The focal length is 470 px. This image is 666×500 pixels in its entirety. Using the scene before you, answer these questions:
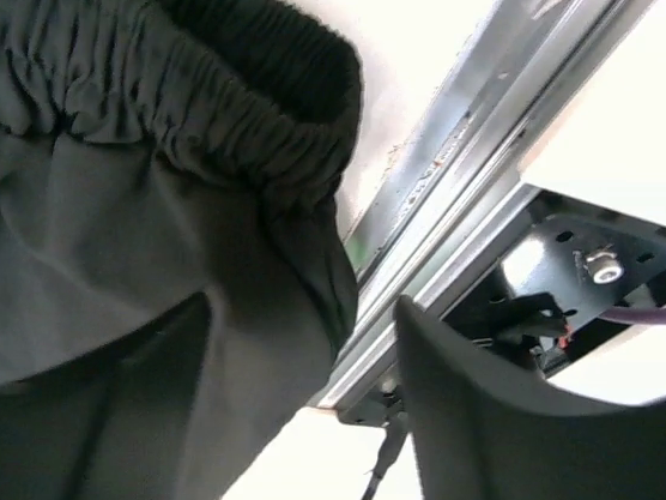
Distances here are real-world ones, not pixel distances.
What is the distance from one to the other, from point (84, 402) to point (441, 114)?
0.126 metres

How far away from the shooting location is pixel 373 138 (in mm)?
146

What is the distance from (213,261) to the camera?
5.44 inches

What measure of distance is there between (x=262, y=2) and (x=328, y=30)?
0.017 metres

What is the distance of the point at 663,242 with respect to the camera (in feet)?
0.600

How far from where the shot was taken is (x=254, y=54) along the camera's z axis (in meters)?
0.118

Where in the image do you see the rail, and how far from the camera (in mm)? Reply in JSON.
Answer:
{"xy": [476, 185], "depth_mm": 176}

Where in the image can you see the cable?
(655, 314)

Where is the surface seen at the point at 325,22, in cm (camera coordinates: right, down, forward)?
(-0.2, -5.7, 11.6)

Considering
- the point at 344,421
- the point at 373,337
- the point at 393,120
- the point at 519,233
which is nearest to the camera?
the point at 393,120

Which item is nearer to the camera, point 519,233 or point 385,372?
point 519,233

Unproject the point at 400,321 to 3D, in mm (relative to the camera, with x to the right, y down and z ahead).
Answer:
(20, 22, 140)

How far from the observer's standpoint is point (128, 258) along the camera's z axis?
142 mm

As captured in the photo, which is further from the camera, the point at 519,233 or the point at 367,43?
the point at 519,233

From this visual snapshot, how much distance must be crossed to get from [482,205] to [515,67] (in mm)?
53

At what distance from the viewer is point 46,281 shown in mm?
148

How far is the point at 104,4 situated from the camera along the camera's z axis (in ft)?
0.348

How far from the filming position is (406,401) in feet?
0.431

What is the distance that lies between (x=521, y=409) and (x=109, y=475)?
0.068 metres
